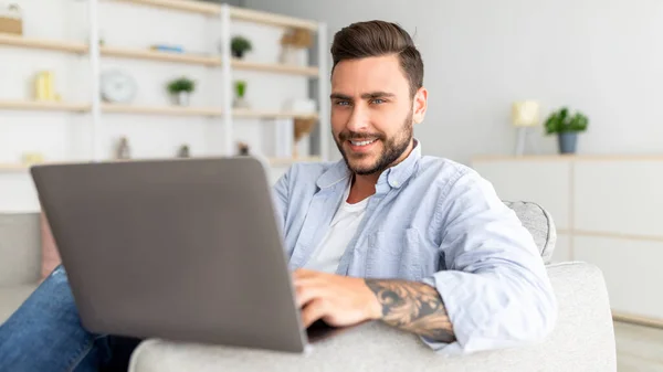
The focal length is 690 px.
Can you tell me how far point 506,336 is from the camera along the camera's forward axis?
3.63 ft

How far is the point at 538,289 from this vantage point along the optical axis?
1.15 metres

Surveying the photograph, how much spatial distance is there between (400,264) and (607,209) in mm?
3152

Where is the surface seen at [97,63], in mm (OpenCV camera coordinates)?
(-1748, -917, 5176)

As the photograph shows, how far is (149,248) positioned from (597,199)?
12.5ft

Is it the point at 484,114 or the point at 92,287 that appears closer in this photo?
the point at 92,287

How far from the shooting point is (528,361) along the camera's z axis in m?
1.24

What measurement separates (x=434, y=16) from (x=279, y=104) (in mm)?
1722

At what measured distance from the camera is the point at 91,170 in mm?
974

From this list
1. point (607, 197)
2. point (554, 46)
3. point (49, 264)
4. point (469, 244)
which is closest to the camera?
point (469, 244)

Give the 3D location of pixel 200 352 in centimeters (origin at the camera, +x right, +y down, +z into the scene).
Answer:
(-20, 25, 104)

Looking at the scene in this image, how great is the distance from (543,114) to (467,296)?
4248mm

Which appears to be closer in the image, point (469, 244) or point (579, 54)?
point (469, 244)

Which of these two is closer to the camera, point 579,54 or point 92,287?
point 92,287

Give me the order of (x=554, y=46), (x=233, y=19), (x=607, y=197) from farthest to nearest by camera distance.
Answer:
(x=233, y=19)
(x=554, y=46)
(x=607, y=197)

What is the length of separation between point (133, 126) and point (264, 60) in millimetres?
1484

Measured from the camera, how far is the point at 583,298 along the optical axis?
142 cm

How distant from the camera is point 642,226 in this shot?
407 centimetres

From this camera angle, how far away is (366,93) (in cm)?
159

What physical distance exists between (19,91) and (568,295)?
471 centimetres

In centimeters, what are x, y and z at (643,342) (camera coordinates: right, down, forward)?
(163, 82, 361)

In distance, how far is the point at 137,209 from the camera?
3.08ft

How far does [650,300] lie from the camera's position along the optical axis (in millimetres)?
4043
